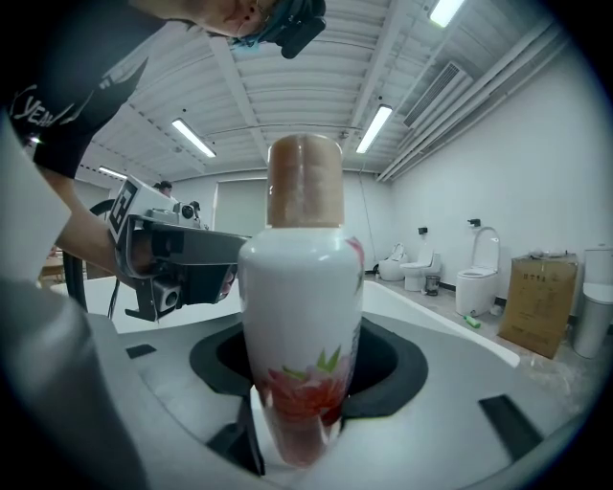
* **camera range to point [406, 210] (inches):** 130
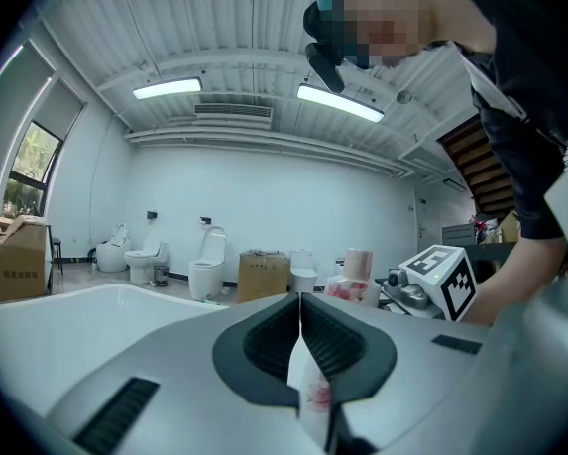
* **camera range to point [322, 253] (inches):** 112
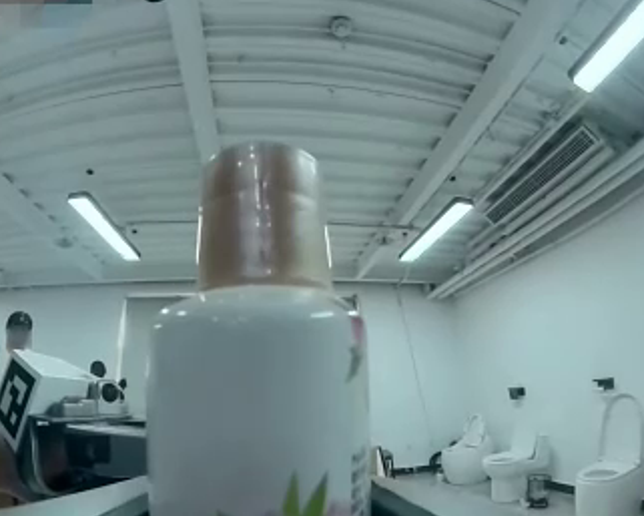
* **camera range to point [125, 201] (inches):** 113
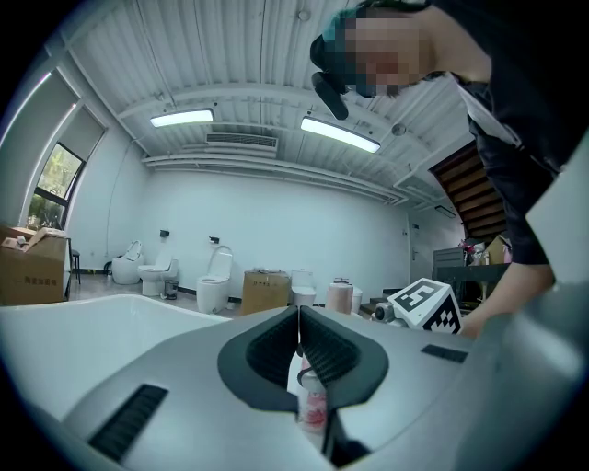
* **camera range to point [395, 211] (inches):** 136
